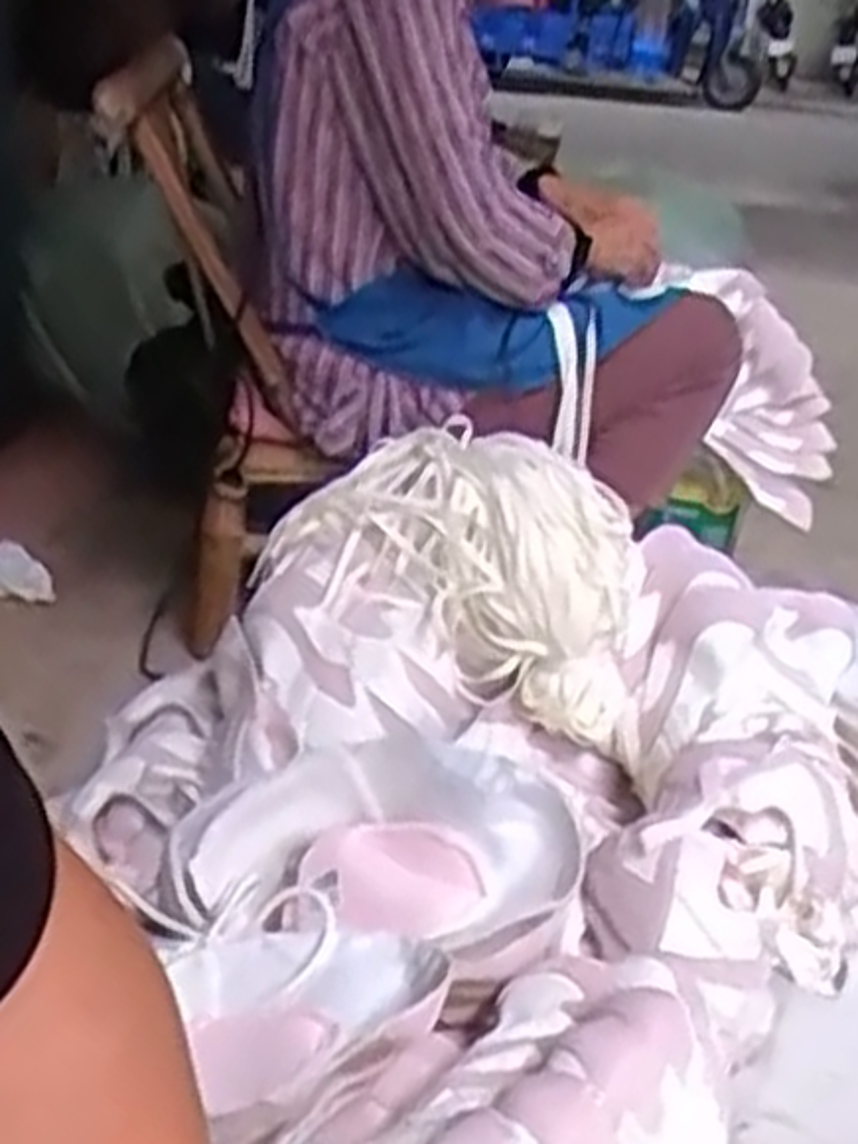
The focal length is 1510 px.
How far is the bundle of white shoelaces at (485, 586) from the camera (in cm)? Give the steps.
Edges: (258, 563), (633, 706)
Physical size ≈ 33.5 cm
Size in pixels = √((633 - 258)² + (706 - 563)²) = 401 px
Depth = focal length · physical size / size in pixels = 1510 · 33.5 / 401 = 126.1 cm
